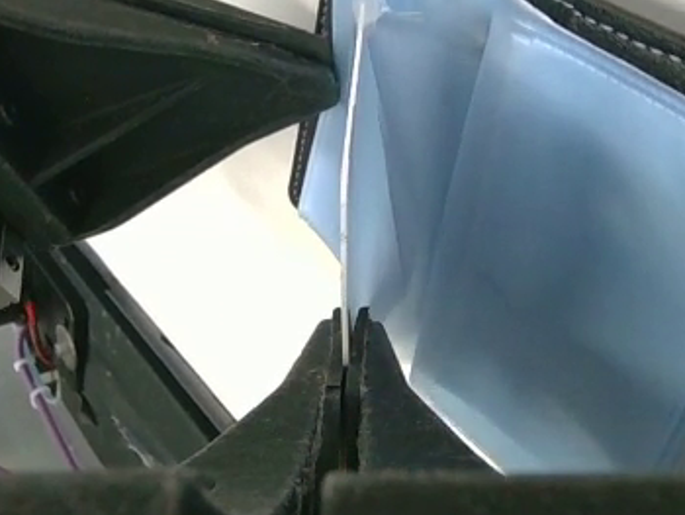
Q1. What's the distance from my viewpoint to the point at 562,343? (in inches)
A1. The point at 562,343 sits about 5.6 in away.

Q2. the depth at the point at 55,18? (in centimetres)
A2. About 15.9 cm from the camera.

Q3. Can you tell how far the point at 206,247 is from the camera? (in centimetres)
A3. Depth: 30.8 cm.

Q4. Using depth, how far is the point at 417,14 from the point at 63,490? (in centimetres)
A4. It comes to 14.2 cm.

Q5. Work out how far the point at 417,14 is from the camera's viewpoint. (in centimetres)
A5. Roughly 16.0 cm from the viewpoint.

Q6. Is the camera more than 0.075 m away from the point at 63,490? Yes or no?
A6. No

